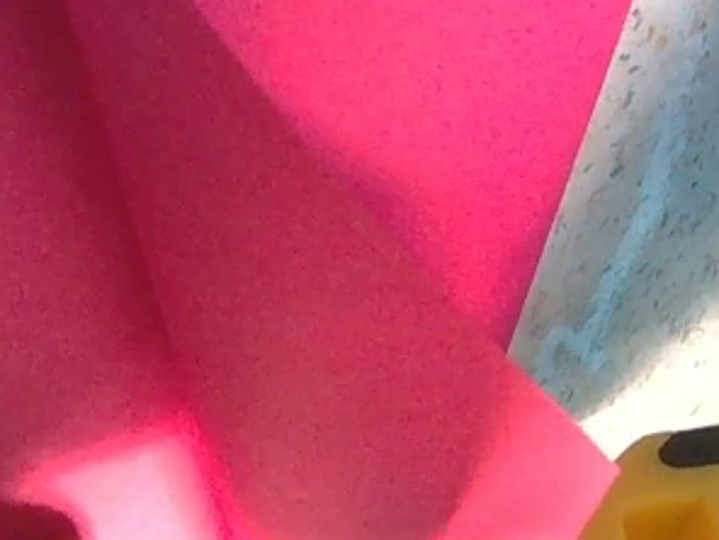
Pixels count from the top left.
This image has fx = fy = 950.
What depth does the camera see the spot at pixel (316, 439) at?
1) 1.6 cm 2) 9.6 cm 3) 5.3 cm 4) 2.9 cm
2
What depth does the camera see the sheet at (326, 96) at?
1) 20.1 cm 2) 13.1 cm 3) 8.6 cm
3
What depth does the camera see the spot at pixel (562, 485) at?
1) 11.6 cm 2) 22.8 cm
1
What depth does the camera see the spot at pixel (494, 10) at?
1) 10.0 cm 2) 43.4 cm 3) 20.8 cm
1
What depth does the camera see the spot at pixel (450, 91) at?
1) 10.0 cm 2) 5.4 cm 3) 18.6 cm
1
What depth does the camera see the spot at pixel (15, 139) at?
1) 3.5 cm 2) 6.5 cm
2
